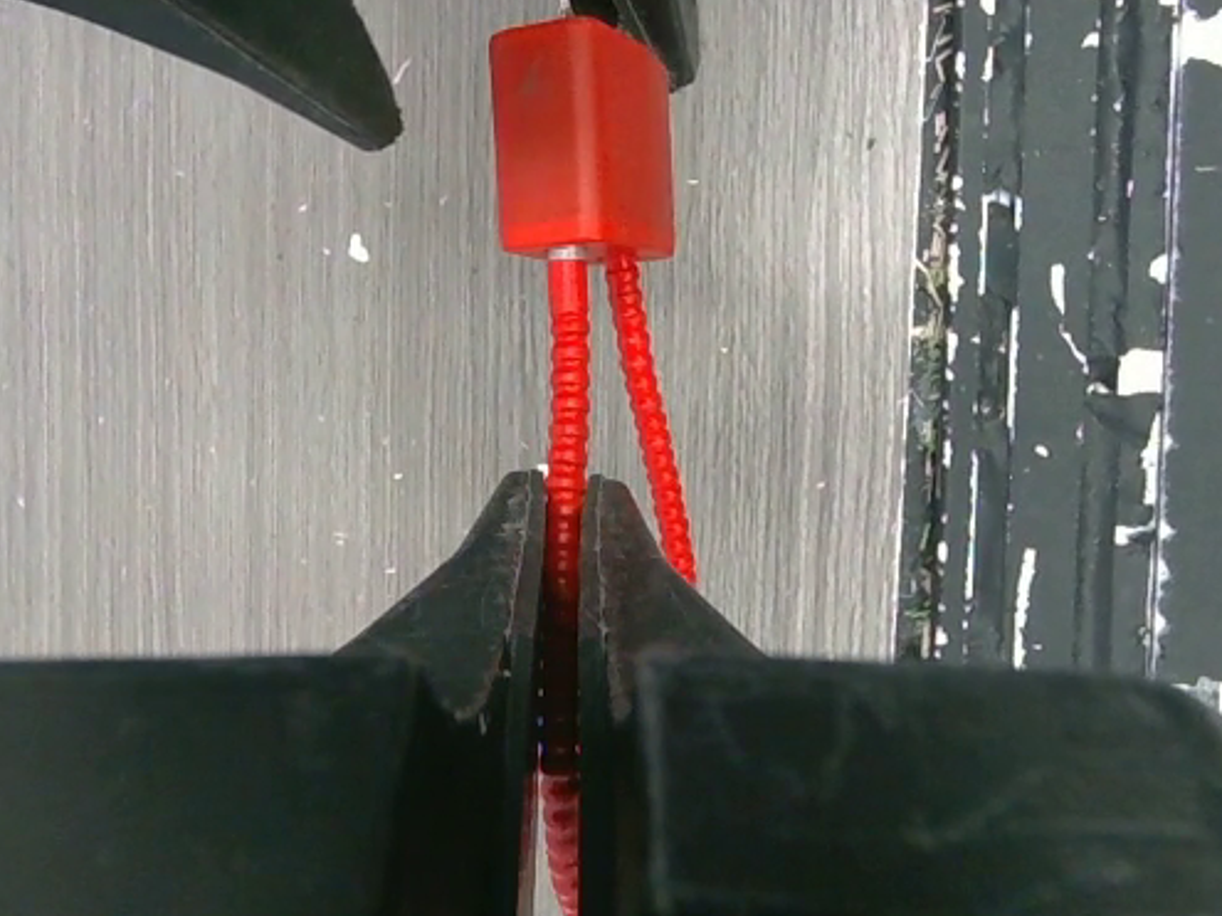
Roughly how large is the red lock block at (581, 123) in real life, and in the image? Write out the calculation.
Real size: about 3.1 cm
Opposite edges: (576, 17), (589, 254)
Size in pixels = sqrt((589 - 576)^2 + (254 - 17)^2) = 237 px
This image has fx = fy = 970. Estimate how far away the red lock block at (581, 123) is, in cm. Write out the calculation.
Depth = focal length * real size / size in pixels = 970 * 3.1 / 237 = 12.7 cm
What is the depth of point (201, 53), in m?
0.148
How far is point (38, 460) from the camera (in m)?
0.393
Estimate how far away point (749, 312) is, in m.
0.312
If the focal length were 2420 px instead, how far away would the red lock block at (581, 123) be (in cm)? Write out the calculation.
Depth = focal length * real size / size in pixels = 2420 * 3.1 / 237 = 31.7 cm
